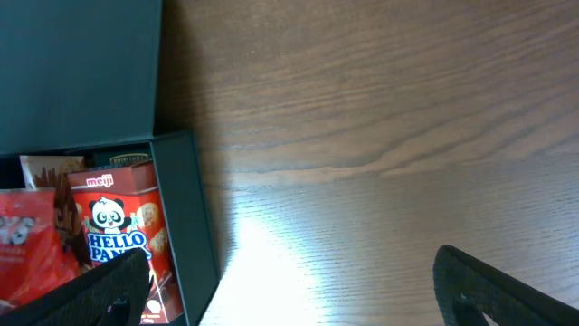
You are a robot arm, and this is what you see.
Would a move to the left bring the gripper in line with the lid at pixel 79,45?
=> yep
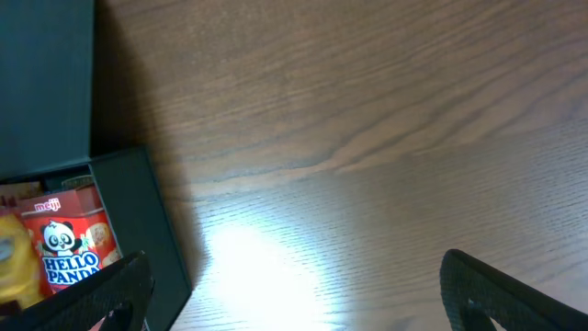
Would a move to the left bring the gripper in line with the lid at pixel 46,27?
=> yep
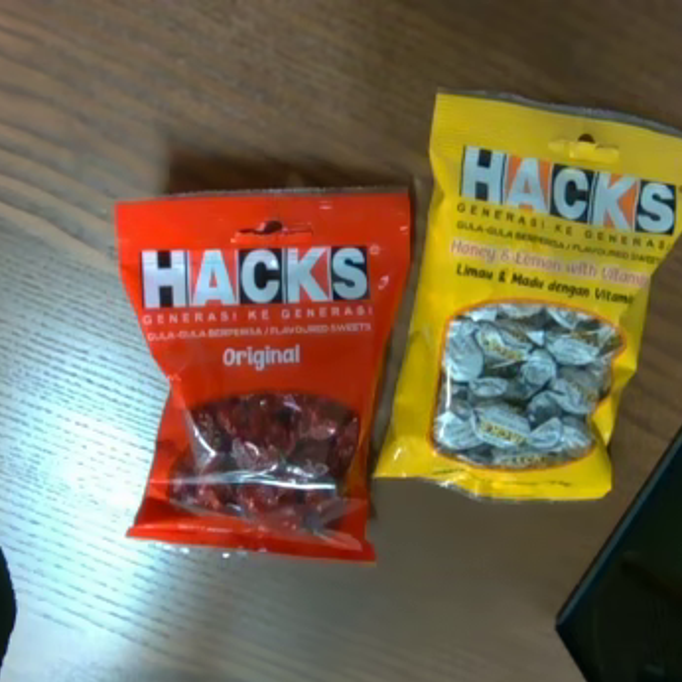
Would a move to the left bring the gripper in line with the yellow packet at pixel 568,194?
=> nope
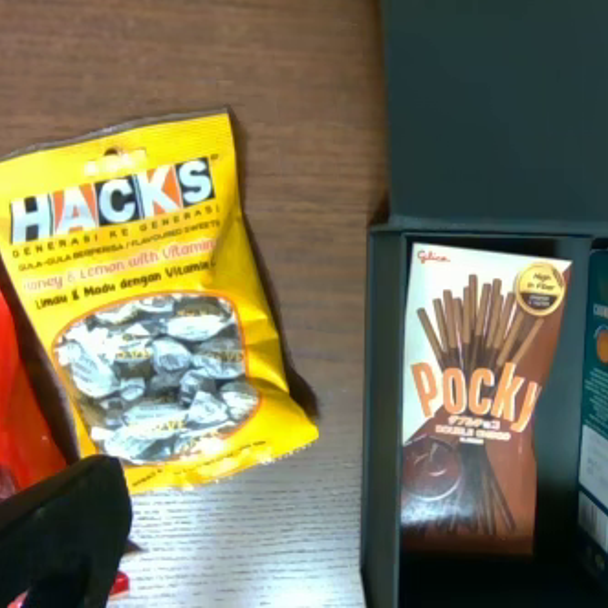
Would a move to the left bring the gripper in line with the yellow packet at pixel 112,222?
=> yep
